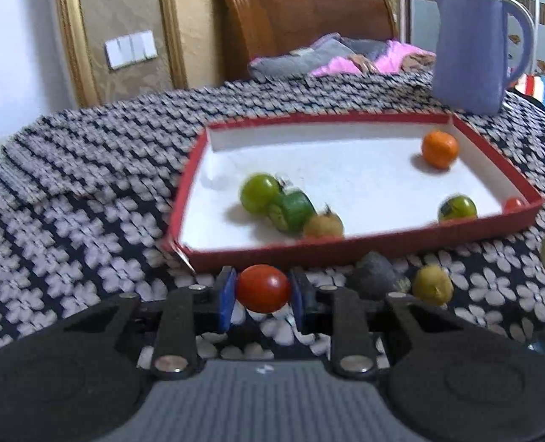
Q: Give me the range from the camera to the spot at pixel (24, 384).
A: Roughly 4.4 cm from the viewpoint.
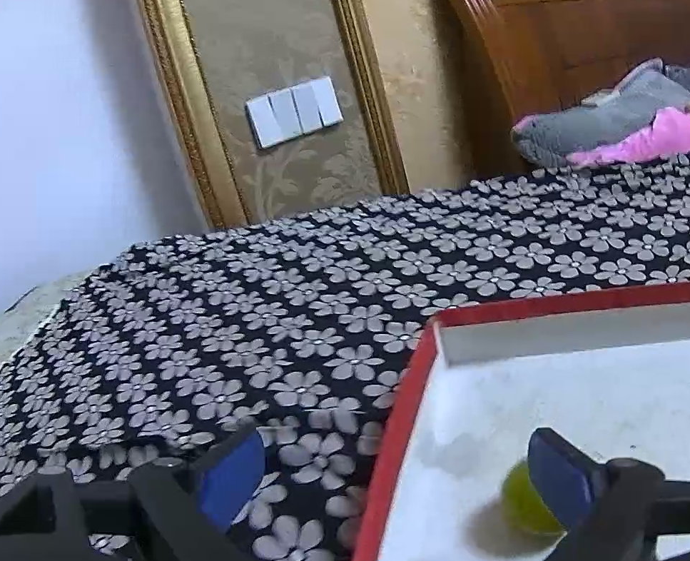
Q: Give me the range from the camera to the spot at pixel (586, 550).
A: Roughly 6.1 cm from the viewpoint.
